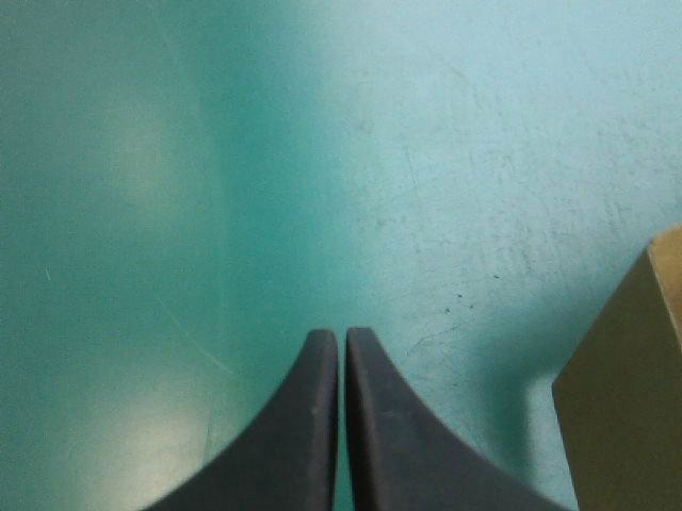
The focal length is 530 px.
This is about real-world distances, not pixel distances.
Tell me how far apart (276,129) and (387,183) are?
0.102m

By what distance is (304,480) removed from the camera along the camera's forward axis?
0.064m

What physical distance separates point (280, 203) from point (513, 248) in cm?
17.7

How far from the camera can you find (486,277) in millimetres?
382

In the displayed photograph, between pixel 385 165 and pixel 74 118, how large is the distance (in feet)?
0.862

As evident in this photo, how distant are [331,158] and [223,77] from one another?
0.395 feet

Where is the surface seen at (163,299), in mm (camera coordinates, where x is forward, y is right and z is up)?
(393, -129, -53)

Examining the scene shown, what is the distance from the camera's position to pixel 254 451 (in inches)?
2.81

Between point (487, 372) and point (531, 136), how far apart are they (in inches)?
7.21

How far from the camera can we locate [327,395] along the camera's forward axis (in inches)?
3.46

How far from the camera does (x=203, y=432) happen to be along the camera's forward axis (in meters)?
0.365

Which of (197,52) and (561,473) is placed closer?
(561,473)

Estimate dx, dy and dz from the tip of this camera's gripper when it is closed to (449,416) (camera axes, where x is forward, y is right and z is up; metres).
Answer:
(0.238, 0.074, -0.096)

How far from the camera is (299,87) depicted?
0.439 metres

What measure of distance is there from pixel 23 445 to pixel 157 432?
0.095 metres

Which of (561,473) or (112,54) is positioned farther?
(112,54)

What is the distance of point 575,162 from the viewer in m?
0.402

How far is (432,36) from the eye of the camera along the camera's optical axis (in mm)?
445

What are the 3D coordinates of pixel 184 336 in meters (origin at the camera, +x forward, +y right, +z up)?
(0.384, -0.110, -0.079)

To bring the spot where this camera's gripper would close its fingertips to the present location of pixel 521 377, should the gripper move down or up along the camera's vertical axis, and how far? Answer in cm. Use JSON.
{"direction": "down", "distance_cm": 7.0}

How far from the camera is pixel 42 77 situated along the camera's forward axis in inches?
18.06

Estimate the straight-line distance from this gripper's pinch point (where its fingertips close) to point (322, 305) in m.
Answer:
0.266

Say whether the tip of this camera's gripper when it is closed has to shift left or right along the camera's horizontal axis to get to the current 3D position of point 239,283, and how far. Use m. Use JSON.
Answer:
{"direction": "left", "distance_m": 0.074}

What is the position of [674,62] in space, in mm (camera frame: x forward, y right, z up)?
(422, 267, 133)
